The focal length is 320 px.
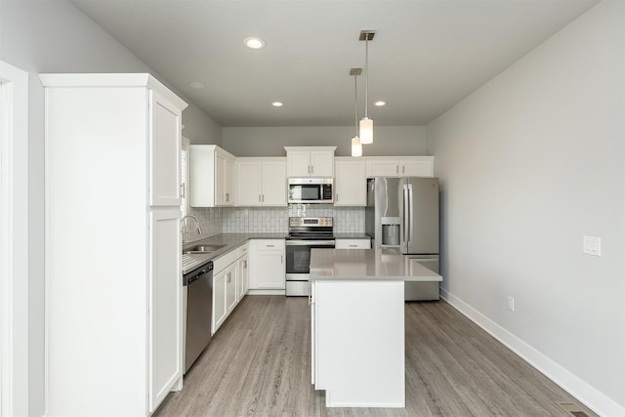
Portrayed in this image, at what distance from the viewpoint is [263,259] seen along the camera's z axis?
4656 millimetres

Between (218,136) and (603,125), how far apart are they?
4.64 metres

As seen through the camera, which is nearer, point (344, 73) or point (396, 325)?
point (396, 325)

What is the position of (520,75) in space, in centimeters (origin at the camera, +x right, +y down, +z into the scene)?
(188, -120, 286)

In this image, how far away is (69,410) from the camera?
5.98ft

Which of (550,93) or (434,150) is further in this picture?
(434,150)

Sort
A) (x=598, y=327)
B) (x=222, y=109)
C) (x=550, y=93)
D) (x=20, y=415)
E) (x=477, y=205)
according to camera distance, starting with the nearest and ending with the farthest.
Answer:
1. (x=20, y=415)
2. (x=598, y=327)
3. (x=550, y=93)
4. (x=477, y=205)
5. (x=222, y=109)

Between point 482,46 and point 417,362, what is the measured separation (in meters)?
2.70

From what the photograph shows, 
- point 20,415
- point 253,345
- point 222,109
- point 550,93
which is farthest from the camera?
point 222,109

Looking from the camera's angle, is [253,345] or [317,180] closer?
[253,345]

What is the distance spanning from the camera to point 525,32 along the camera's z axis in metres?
2.41

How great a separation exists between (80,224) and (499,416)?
2.79 metres

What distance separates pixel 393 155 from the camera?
206 inches

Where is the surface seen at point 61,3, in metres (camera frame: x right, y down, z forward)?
(-1.55, -1.27, 1.95)

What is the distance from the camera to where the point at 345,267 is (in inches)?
92.1

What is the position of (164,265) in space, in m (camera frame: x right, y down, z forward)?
(-0.95, 0.37, 2.04)

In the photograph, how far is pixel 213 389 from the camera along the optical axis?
2.31 metres

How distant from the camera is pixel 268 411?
6.73ft

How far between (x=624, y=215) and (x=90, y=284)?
319cm

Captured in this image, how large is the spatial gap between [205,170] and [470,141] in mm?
3243

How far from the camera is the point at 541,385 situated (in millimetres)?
2346

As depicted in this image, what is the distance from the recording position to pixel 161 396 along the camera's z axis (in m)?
1.99

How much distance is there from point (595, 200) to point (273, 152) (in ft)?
13.8
